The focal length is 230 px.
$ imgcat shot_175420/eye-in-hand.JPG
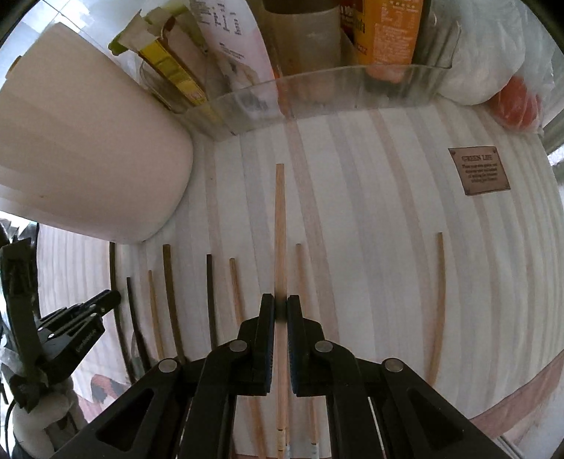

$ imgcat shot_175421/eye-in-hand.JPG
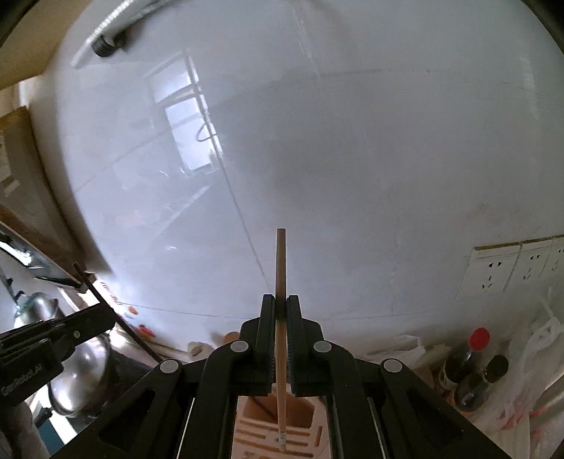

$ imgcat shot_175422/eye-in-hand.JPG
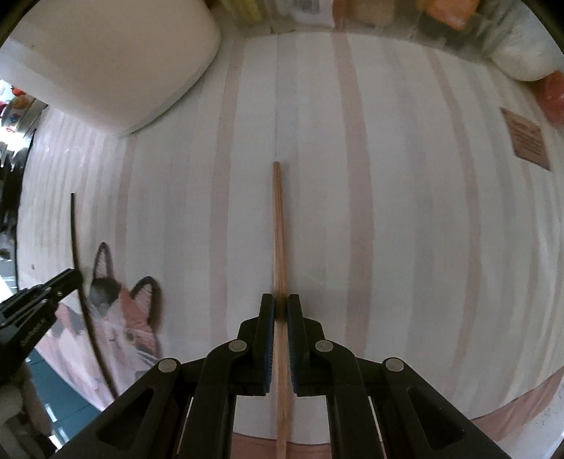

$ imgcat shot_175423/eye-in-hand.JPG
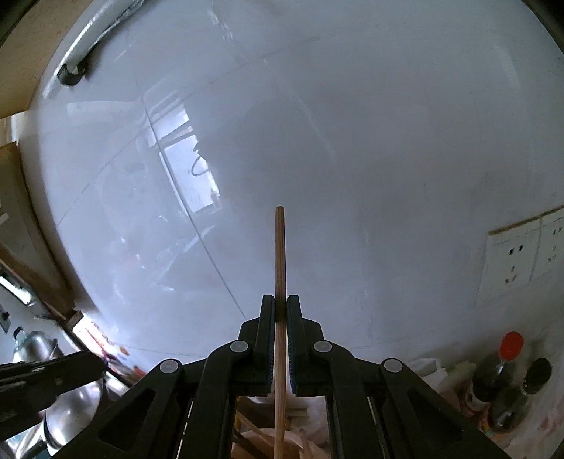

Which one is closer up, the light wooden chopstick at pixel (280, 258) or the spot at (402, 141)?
The light wooden chopstick at pixel (280, 258).
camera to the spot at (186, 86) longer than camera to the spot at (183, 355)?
No.
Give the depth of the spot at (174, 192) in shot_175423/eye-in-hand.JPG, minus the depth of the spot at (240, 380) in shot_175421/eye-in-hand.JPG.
14.1 cm.
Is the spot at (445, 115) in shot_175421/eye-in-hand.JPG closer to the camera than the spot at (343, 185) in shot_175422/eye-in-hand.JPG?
No.
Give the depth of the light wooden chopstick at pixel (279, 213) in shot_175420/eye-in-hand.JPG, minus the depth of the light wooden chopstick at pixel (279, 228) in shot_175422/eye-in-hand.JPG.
2.2 cm.
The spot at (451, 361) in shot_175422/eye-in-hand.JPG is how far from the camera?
About 9.3 cm.
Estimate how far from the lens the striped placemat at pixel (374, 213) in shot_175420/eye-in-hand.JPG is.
About 17.1 cm.
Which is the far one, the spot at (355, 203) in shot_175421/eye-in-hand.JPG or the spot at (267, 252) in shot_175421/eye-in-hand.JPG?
The spot at (267, 252) in shot_175421/eye-in-hand.JPG.
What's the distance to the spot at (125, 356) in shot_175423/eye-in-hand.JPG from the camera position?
About 43.2 cm.
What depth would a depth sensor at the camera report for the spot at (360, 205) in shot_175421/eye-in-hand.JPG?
About 22.1 cm.
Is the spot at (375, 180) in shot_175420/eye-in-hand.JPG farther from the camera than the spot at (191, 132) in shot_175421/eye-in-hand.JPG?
No.
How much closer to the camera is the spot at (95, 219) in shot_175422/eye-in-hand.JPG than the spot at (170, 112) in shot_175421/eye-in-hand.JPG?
5.5 cm.
